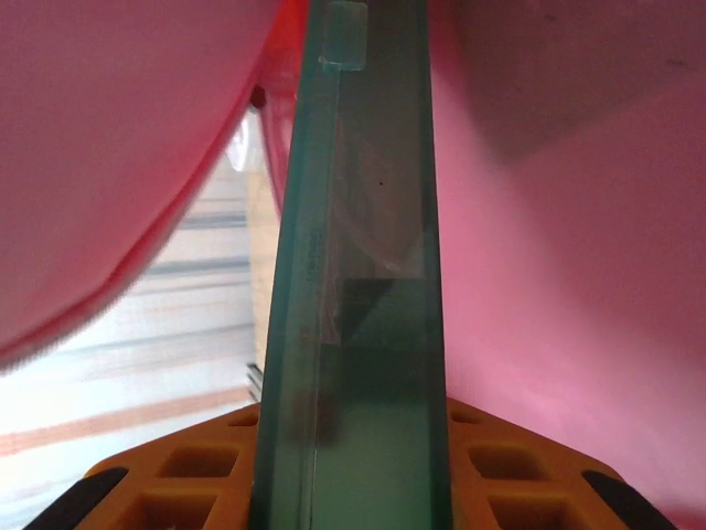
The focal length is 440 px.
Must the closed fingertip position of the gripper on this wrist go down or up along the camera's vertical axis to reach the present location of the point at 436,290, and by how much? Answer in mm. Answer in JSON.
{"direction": "up", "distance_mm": 30}

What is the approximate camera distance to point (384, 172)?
0.242 ft

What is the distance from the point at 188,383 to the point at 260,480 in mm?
716

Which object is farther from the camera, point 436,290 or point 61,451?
point 61,451

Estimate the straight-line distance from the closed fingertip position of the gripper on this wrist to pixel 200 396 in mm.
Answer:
700

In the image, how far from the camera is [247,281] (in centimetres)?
72.8

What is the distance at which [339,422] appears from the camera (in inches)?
2.30

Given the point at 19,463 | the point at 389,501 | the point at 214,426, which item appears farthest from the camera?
the point at 19,463

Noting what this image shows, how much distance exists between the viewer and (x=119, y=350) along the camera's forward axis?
2.149 ft

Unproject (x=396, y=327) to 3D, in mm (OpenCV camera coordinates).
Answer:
(7, 10, 64)

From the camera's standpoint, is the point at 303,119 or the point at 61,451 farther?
the point at 61,451

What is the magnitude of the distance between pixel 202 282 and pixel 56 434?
0.299m

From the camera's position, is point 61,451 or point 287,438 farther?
point 61,451

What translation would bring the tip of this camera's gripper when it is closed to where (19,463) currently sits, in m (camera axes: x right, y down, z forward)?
(-0.470, 0.250, 0.517)

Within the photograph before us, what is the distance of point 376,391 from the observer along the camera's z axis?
6.0 centimetres

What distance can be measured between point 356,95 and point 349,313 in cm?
4.1

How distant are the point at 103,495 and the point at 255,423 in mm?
26

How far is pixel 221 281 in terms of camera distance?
2.327ft

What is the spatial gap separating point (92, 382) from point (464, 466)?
719 mm

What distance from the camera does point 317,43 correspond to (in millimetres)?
85

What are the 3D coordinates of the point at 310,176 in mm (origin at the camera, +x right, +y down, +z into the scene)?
(-7, -15, 73)

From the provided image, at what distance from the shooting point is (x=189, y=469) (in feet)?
0.221

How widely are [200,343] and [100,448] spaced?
0.210m

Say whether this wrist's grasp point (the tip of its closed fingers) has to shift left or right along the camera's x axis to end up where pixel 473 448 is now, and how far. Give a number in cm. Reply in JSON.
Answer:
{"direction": "right", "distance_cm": 1.9}

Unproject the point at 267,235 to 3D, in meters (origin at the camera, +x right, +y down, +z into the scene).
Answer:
(-0.107, -0.034, 0.563)

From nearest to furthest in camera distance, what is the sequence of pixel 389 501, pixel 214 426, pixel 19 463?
pixel 389 501 → pixel 214 426 → pixel 19 463

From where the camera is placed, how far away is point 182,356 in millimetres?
698
